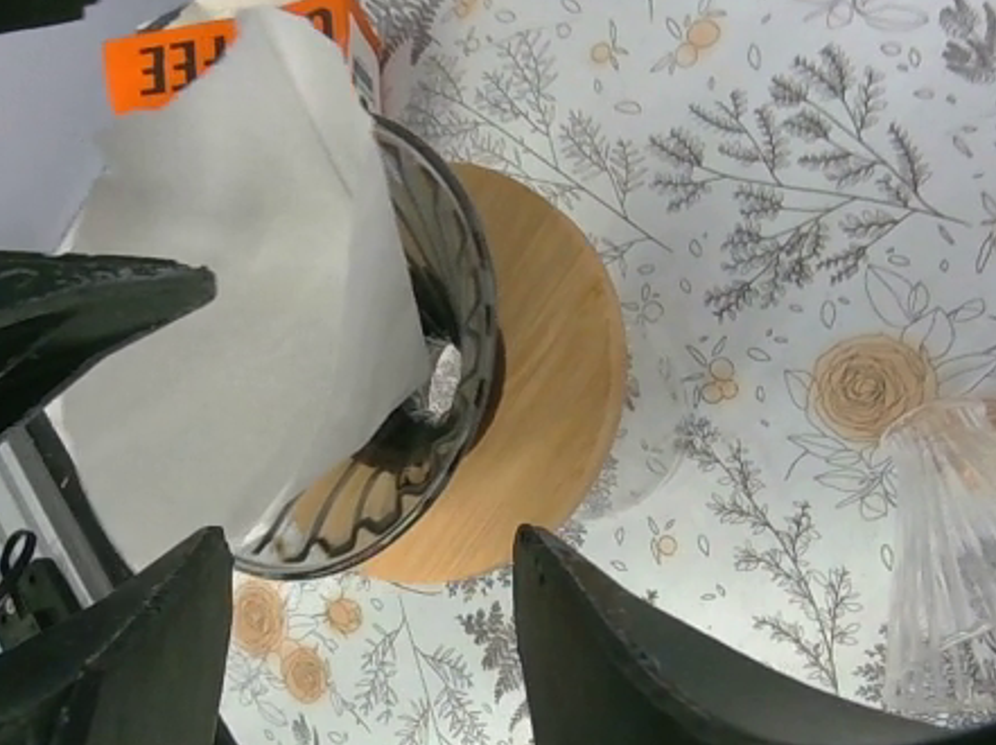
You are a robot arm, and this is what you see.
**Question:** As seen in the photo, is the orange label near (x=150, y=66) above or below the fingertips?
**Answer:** above

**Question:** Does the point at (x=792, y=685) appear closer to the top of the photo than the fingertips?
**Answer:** no

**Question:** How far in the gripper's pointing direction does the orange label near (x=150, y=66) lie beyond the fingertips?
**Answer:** 32 centimetres

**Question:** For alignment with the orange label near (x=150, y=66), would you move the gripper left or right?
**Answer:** left

